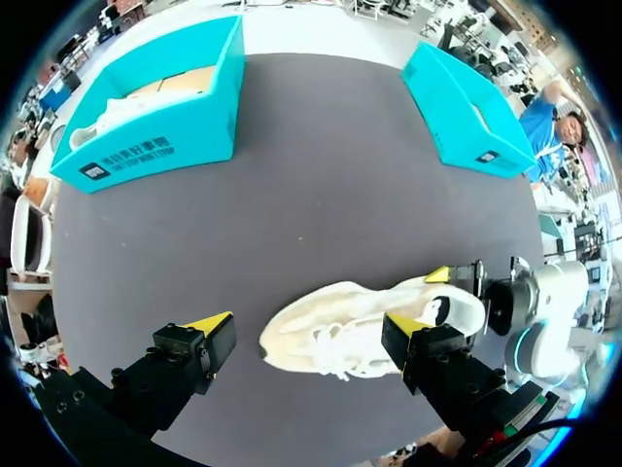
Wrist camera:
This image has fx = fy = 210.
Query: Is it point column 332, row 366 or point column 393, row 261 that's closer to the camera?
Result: point column 332, row 366
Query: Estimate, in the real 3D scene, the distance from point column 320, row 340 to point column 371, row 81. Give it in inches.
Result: 20.7 inches
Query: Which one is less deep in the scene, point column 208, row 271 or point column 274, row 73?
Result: point column 208, row 271
